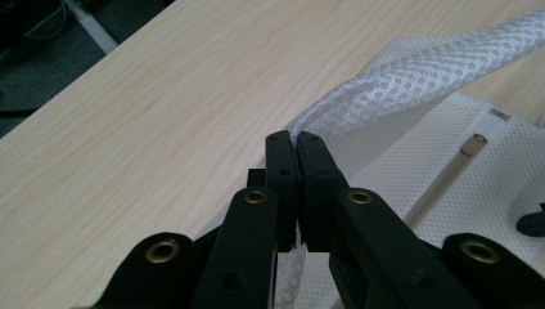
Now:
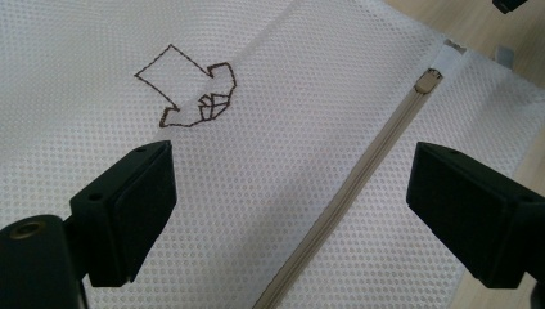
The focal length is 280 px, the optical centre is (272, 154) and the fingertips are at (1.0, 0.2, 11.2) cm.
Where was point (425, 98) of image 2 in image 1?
[470, 160]
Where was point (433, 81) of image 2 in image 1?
[478, 145]
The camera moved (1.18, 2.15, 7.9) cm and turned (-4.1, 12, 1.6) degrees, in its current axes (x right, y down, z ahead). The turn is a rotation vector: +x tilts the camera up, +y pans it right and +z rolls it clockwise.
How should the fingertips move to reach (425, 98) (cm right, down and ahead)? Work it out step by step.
Same point in image 1: (470, 160)
Lens distortion: small
Without the rotation = (470, 160) rotated by (4.1, -12, -1.6) degrees = (392, 136)
Parallax in y = 136 - 98 = 38 px
Pixels from centre = 136 - 154 = -18 px
Depth = (focal length * move down - pixels from centre * move ahead) / parallax = (280 * 2.15 - (-18) * 7.9) / 38 = (602 - (-142.2)) / 38 = 744.2 / 38 = 19.6 cm
Right of the camera = (x - centre x) * depth / focal length = (425 - 272) * 19.6 / 280 = 10.7 cm
Down from the camera = (y - centre y) * depth / focal length = (98 - 154) * 19.6 / 280 = -3.9 cm
From the fingertips = (right, down, depth) - fingertips = (10.7, -3.9, 19.6) - (1.0, 0.2, 11.2) = (9.7, -4.1, 8.4) cm
Between the fingers? no
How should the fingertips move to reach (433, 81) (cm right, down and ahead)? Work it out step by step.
Same point in image 1: (478, 145)
Lens distortion: small
Without the rotation = (478, 145) rotated by (4.1, -12, -1.6) degrees = (399, 123)
Parallax in y = 123 - 81 = 42 px
Pixels from centre = 123 - 154 = -31 px
Depth = (focal length * move down - pixels from centre * move ahead) / parallax = (280 * 2.15 - (-31) * 7.9) / 42 = (602 - (-244.9)) / 42 = 846.9 / 42 = 20.2 cm
Right of the camera = (x - centre x) * depth / focal length = (433 - 272) * 20.2 / 280 = 11.6 cm
Down from the camera = (y - centre y) * depth / focal length = (81 - 154) * 20.2 / 280 = -5.3 cm
From the fingertips = (right, down, depth) - fingertips = (11.6, -5.3, 20.2) - (1.0, 0.2, 11.2) = (10.6, -5.5, 9.0) cm
Between the fingers? no
